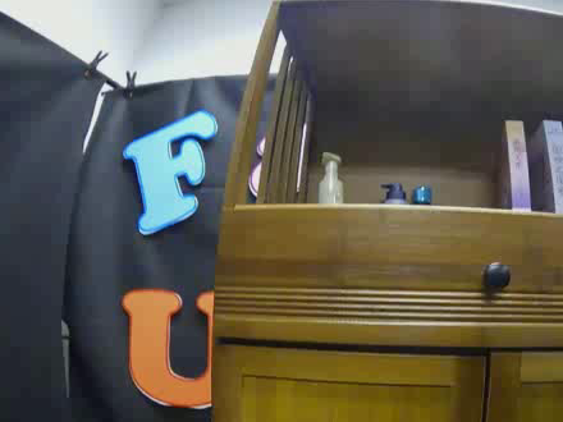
less depth (pixel (436, 290) vs pixel (361, 93)) = pixel (436, 290)
wooden shoe cabinet in frame = Yes.
camera-to-pixel (297, 200) distance (cm) = 72.5
